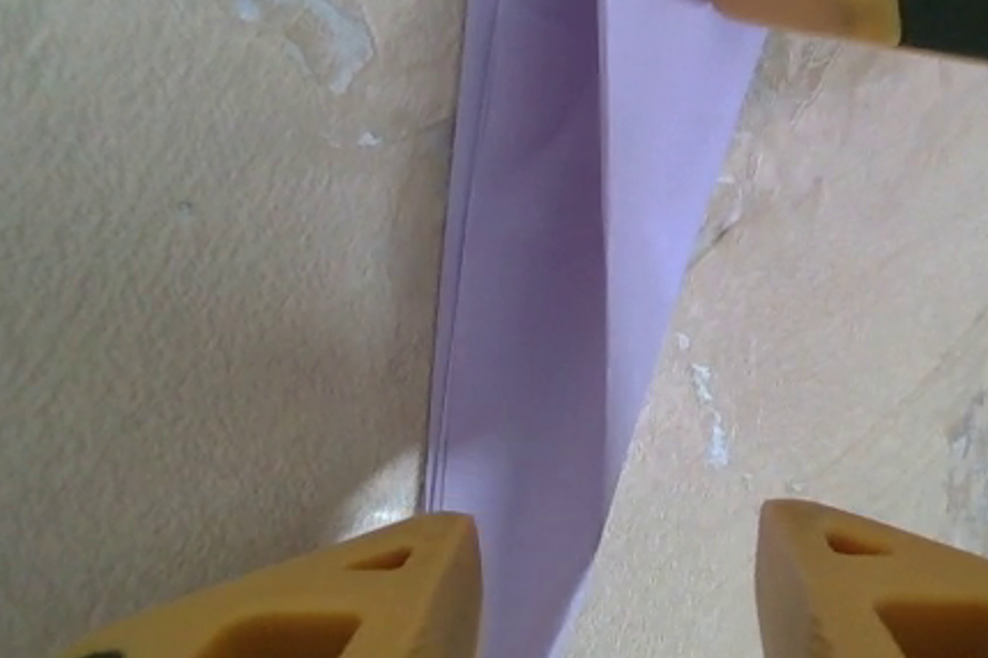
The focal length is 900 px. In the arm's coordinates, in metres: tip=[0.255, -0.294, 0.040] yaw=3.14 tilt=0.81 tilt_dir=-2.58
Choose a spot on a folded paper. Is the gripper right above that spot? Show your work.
Folded paper: pixel (593, 129)
Where the gripper would land: (485, 481)
Gap right in the image ≈ 0.015 m
Gap up in the image ≈ 0.043 m
Image right, in the arm's axes = (cos(yaw), sin(yaw)) = (cos(3.14), sin(3.14)) = (-1.000, 0.002)
Image up, in the arm's axes = (-sin(yaw), cos(yaw)) = (-0.002, -1.000)
Move = gap right × image right + gap up × image up = 0.015 × (-1.000, 0.002) + 0.043 × (-0.002, -1.000) = (-0.015, -0.043) m
Goal = tip + move = (0.255, -0.294) + (-0.015, -0.043) = (0.240, -0.337) m
Distance to move = √((-0.015)² + (-0.043)²) = 0.046 m
Lined up (within 0.02 m)? 0.046 ≥ 0.02, so no
